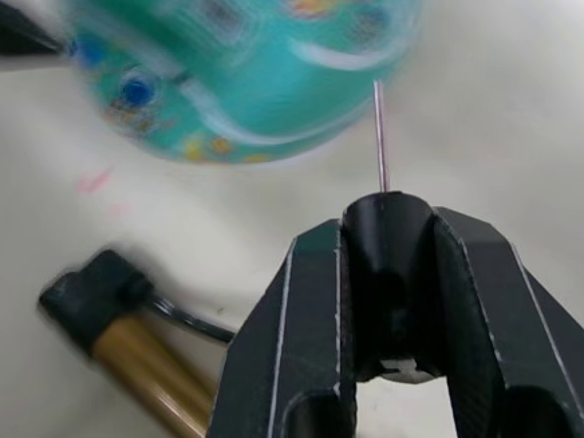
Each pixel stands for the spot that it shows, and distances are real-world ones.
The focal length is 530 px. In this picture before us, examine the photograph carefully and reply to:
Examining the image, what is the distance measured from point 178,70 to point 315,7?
0.229 feet

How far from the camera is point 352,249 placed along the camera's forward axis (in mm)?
88

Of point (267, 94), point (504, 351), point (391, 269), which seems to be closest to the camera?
point (504, 351)

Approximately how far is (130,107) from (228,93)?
0.172ft

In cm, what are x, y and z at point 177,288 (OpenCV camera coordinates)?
(-5.7, 3.4, 26.5)

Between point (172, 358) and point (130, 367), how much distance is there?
0.058 ft

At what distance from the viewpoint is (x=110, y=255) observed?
263mm

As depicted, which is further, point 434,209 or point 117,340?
point 117,340

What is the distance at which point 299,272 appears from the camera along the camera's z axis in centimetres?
7.6

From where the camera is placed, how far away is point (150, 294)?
25.6cm

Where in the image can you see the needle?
[379,135]

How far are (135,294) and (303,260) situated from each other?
19.3cm

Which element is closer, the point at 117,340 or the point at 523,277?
the point at 523,277

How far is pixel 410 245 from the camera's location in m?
0.085

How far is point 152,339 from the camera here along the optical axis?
0.245 m

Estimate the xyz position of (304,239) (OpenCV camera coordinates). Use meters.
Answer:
(0.002, 0.003, 0.084)

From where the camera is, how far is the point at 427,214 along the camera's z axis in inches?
3.59

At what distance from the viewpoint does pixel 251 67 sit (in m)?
0.209
